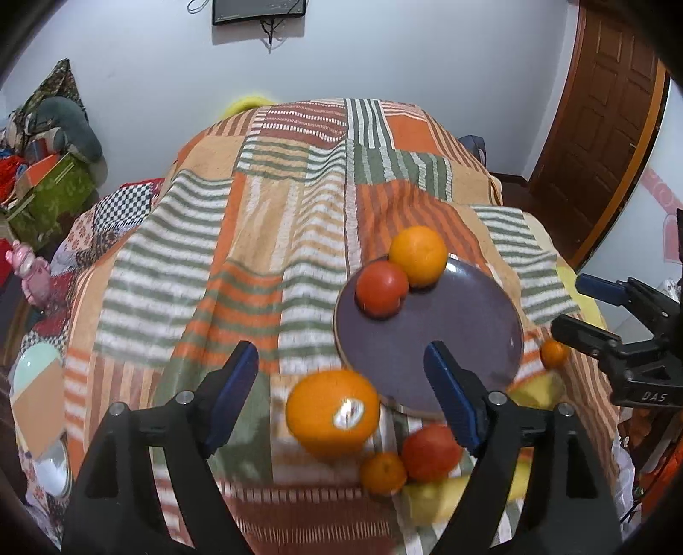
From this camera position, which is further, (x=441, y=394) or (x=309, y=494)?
(x=309, y=494)

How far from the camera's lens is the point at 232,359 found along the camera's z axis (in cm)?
9.4

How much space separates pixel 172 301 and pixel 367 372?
0.21m

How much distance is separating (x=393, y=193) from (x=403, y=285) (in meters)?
0.19

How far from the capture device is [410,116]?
56.9 cm

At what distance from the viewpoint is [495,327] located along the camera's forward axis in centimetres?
23.6

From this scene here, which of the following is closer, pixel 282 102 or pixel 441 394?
pixel 441 394

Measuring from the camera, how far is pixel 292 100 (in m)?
1.04

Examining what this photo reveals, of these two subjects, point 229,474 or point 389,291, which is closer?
point 229,474

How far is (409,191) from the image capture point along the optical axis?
0.39m

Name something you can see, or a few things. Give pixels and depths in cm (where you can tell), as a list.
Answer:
- light bowl (33,367)
- dark purple plate (452,337): 23.8 cm
- stickered orange (332,412): 14.5 cm
- red tomato (380,287): 23.0 cm
- bedspread (264,238): 30.8 cm
- wooden door (597,128)

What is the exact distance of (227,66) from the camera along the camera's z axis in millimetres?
807

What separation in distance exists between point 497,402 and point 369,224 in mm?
280

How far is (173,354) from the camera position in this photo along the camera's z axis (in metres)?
0.18

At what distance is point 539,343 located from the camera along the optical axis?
0.23 m

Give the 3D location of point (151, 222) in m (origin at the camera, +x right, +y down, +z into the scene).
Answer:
(-0.235, -0.065, 0.256)

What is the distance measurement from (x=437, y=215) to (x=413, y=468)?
33.2 centimetres

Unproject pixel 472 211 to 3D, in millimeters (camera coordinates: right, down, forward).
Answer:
(210, -104, 380)
